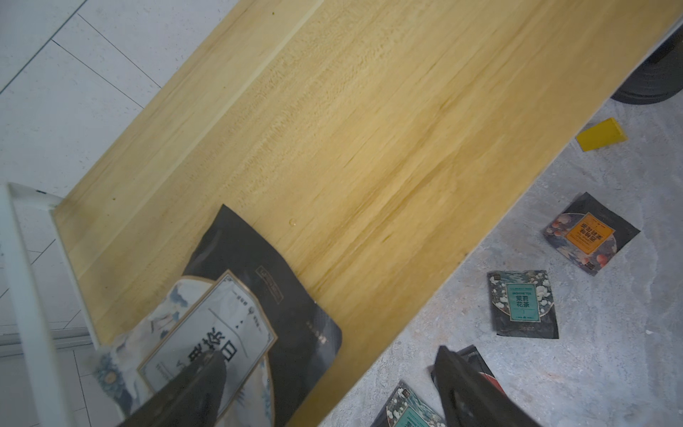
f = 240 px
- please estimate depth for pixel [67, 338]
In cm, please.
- Its depth is about 46.1 cm.
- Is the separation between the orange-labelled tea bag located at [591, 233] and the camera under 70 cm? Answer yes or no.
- Yes.
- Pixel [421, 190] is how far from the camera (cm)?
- Roughly 10.0 cm from the viewpoint.
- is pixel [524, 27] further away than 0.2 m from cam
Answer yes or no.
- No.
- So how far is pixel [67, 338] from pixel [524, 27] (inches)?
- Just about 29.6 in.
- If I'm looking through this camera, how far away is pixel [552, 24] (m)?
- That's 0.102 m.
